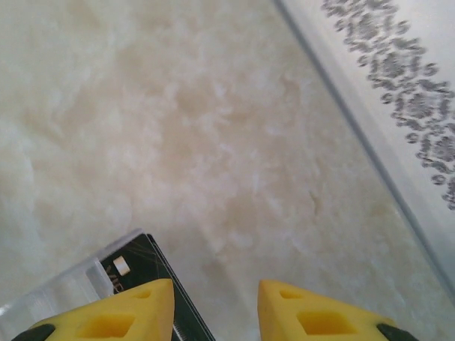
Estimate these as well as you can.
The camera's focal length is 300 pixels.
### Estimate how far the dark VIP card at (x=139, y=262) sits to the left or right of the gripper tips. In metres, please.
0.050 left

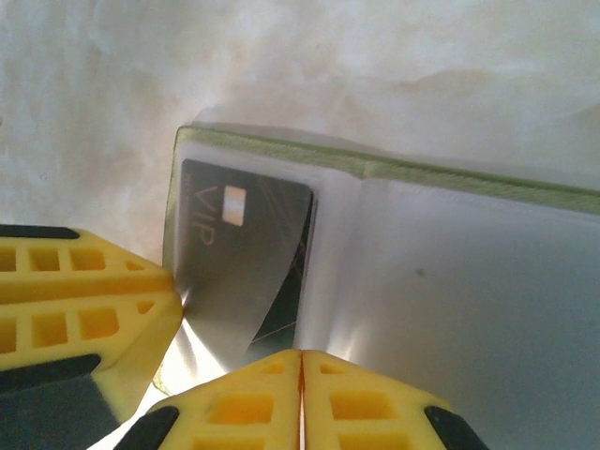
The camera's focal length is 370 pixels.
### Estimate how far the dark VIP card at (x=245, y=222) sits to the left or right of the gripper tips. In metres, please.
0.017 left

